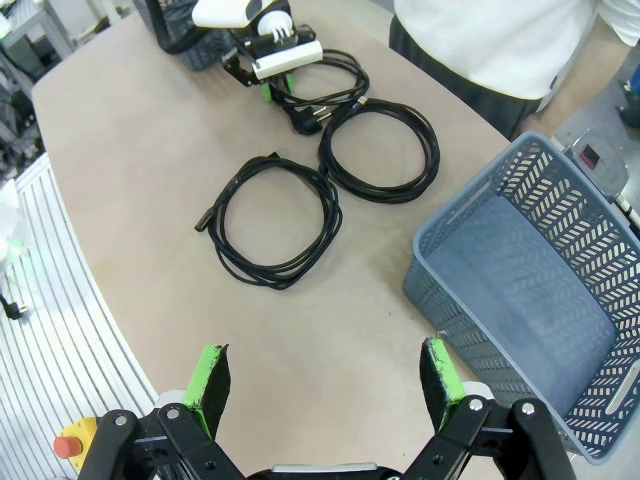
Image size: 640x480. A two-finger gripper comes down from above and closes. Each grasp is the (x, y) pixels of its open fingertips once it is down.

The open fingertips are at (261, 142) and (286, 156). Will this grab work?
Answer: No

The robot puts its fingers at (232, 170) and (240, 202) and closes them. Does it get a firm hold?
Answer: No

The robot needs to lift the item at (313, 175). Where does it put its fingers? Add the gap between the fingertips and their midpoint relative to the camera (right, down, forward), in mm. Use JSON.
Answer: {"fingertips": [[308, 239], [335, 256]], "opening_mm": 39, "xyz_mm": [1, 0, 430]}

